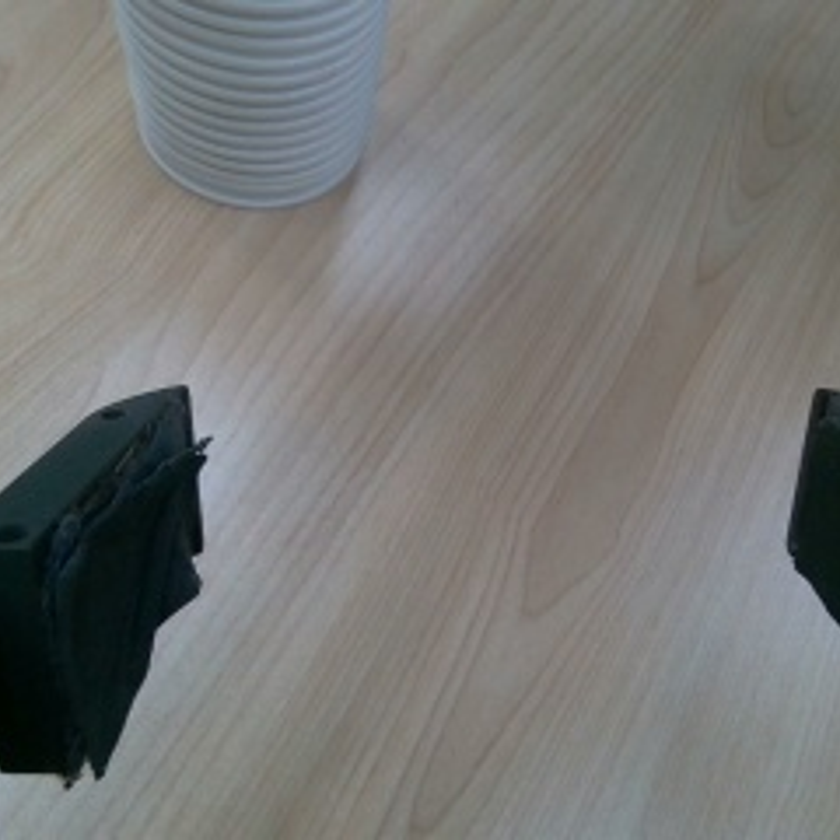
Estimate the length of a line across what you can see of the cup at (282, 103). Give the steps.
Real size ≈ 6.7 cm
Edge pixels: (134, 103), (372, 103)
Apparent size = 372 - 134 = 238 px
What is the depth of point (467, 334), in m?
0.23
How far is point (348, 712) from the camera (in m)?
0.18
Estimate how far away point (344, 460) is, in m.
0.21
